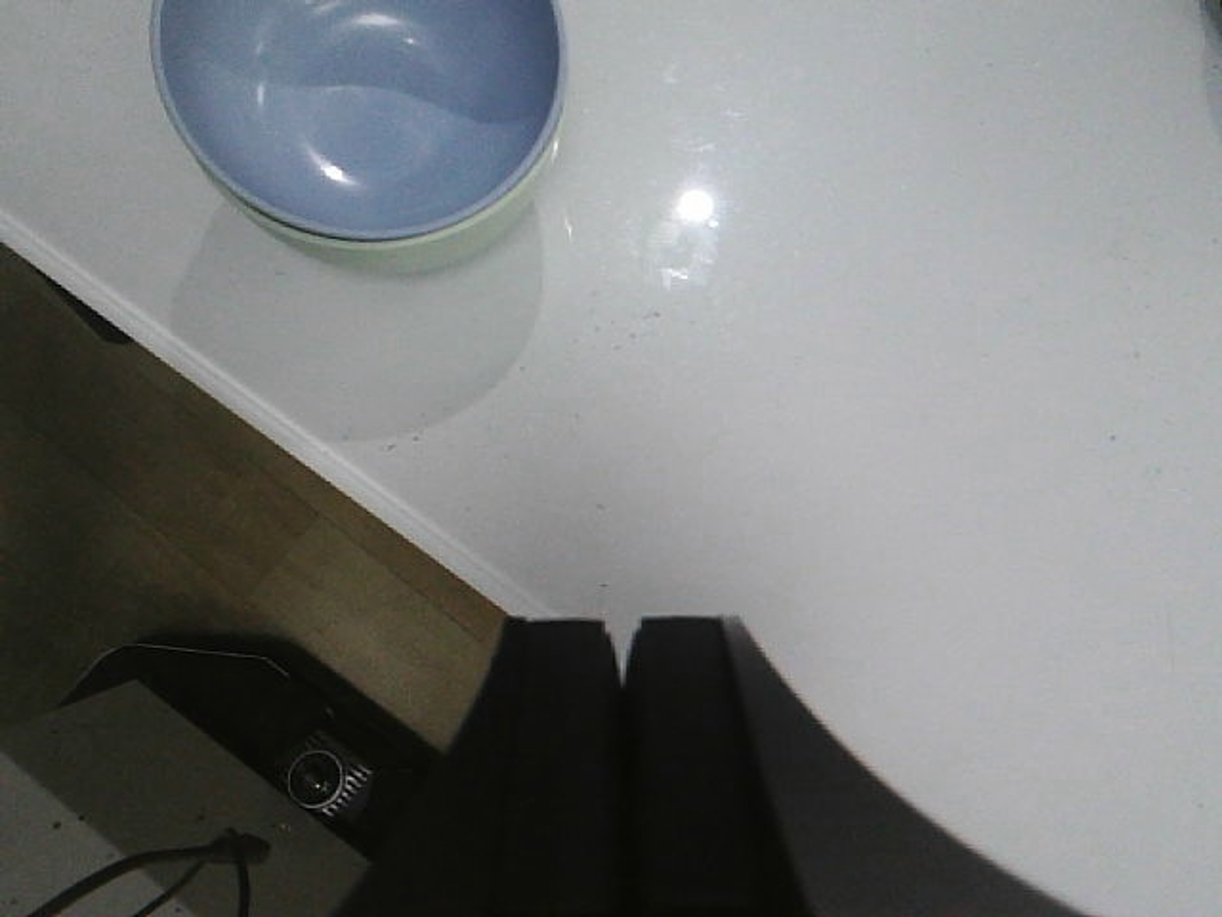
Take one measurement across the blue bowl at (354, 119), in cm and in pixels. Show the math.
Physical size ~ 12.6 cm
Opposite edges: (172, 121), (558, 121)
Size in pixels = 558 - 172 = 386 px
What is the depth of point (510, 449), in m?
0.35
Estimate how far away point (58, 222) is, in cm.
37.6
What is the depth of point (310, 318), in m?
0.37
